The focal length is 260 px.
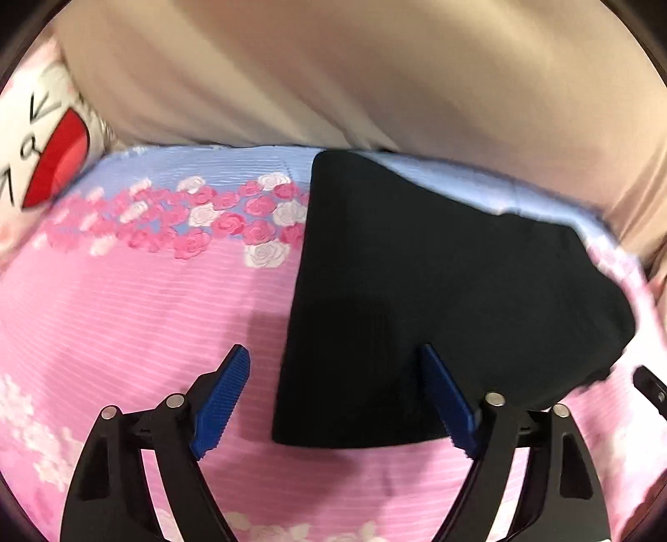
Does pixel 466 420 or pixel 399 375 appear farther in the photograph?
pixel 399 375

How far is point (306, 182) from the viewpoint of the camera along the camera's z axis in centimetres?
26.0

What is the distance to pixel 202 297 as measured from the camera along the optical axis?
0.160 metres

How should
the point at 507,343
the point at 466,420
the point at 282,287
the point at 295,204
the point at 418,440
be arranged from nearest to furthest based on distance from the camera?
the point at 466,420 → the point at 418,440 → the point at 507,343 → the point at 282,287 → the point at 295,204

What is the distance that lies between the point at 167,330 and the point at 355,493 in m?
0.150

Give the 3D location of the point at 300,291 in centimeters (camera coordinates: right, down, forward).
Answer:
(-2.2, 0.7, 15.2)

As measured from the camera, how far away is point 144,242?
0.612ft

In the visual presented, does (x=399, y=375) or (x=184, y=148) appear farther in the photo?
(x=184, y=148)

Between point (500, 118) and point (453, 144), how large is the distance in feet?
0.241

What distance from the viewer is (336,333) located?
132 mm

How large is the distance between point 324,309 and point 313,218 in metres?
0.074

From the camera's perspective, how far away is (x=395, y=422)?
0.108 meters

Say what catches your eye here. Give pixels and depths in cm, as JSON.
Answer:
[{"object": "black pants", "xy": [438, 292], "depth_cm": 14.8}, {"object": "pink flowered bedsheet", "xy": [125, 313], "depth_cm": 14.1}]

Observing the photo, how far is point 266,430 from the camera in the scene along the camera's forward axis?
0.115 m

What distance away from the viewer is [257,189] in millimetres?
247

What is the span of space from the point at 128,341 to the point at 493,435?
0.202 m

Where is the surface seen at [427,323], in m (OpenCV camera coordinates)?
(0.050, 0.024, 0.137)

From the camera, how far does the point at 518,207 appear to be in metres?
0.281
